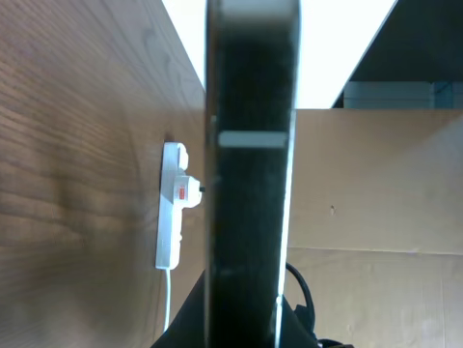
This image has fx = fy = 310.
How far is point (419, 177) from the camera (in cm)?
88.6
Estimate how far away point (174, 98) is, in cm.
58.4
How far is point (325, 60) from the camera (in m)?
0.682
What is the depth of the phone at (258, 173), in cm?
4.9
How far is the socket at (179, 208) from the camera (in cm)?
53.7
